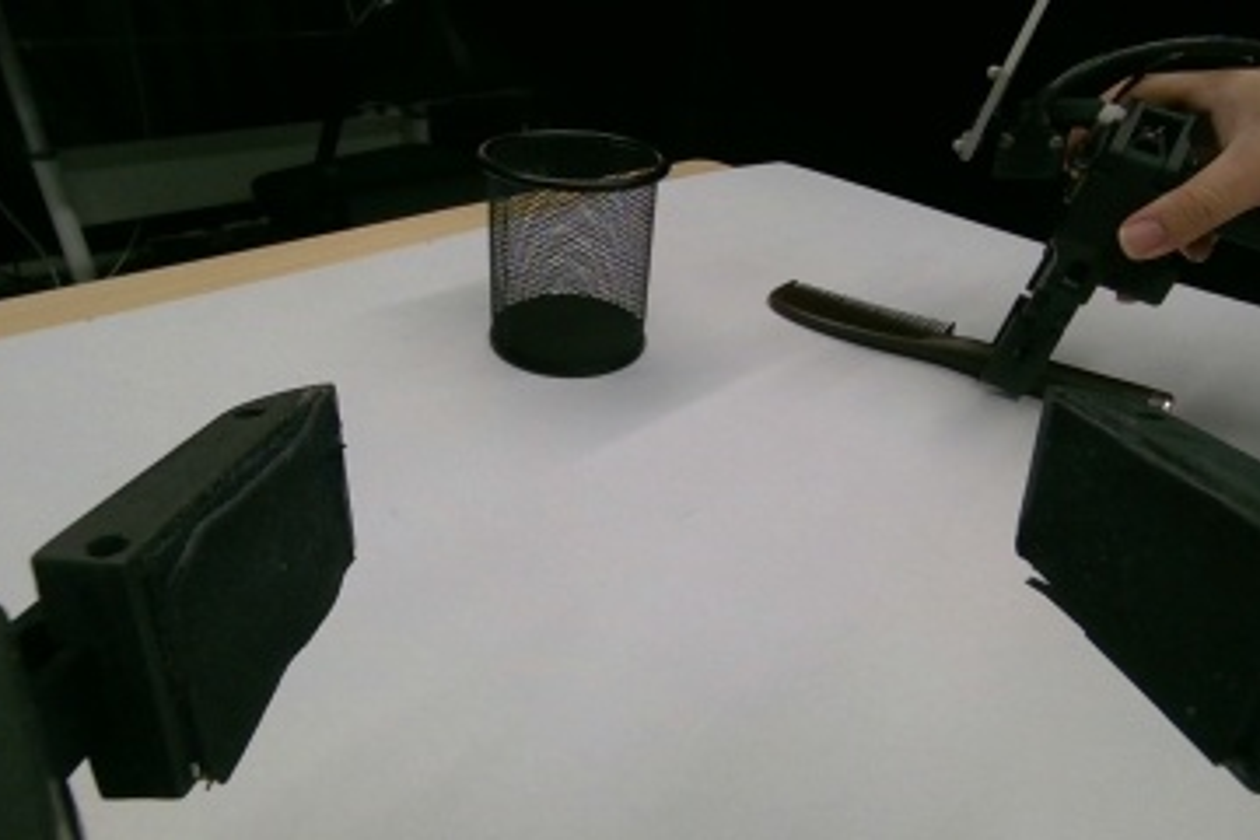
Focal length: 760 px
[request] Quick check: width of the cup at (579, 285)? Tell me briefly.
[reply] To fit around the cup at (579, 285), the fingers should spread 7.4 cm.
